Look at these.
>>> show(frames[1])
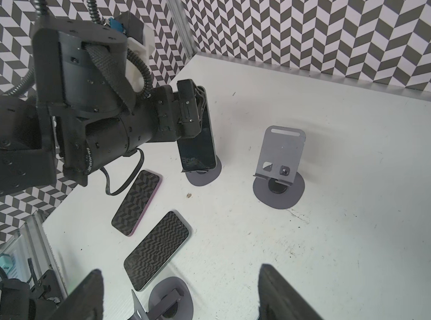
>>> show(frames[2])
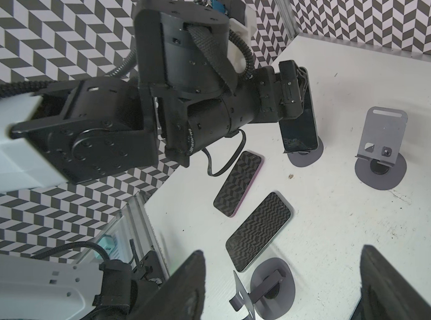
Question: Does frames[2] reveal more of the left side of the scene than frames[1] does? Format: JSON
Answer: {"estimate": "yes"}

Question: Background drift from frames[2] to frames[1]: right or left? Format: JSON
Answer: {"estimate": "left"}

